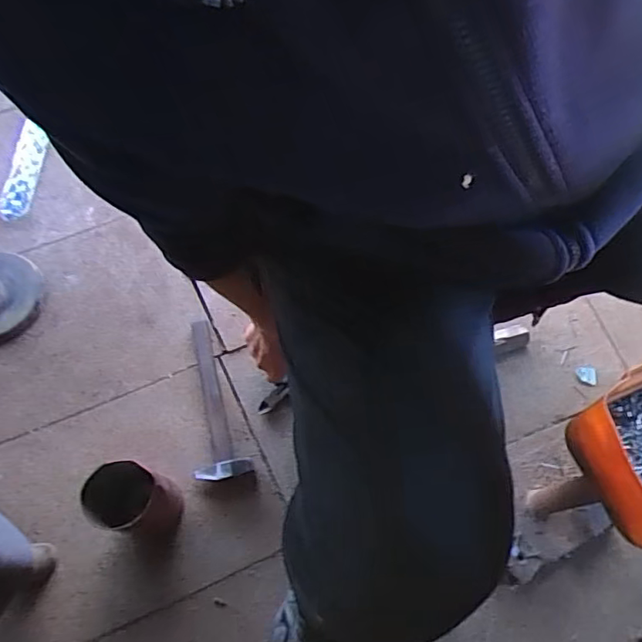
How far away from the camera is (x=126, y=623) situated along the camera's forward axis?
69.0cm

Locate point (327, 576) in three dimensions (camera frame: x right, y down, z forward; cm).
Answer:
(0.4, 14.7, 31.6)

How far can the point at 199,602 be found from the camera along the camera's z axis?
70.6cm

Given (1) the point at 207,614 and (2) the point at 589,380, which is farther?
(2) the point at 589,380

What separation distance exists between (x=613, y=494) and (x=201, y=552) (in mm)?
532

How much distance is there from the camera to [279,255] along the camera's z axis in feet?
1.457

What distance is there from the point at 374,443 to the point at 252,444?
495 millimetres

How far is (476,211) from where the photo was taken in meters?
0.377

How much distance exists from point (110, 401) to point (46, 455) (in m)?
0.110

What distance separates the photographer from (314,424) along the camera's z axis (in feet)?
1.157

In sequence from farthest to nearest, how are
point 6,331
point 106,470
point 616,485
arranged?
point 6,331, point 106,470, point 616,485

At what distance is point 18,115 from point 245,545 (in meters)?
0.864

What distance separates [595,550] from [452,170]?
60.1cm

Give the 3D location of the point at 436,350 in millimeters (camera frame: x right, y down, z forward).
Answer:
(77, 20, 366)

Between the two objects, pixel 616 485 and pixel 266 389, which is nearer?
pixel 616 485

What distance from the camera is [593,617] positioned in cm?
68.4

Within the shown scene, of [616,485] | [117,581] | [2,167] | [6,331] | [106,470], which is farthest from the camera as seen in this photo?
[2,167]

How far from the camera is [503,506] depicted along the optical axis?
0.331 metres

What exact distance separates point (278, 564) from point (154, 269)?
49.6 centimetres

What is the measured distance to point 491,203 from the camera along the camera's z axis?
1.222ft

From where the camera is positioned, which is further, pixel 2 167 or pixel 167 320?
pixel 2 167

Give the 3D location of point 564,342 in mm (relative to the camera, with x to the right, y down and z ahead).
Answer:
(382, 34, 852)

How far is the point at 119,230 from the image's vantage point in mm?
945
